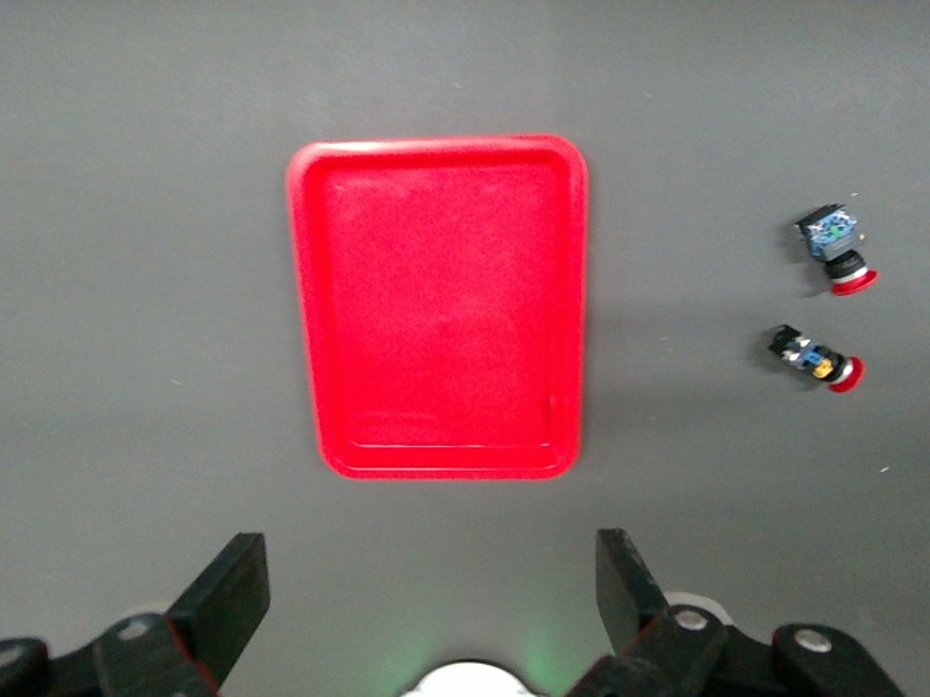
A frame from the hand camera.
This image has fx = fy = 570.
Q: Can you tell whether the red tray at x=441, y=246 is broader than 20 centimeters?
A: Yes
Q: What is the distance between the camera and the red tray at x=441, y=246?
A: 0.538 meters
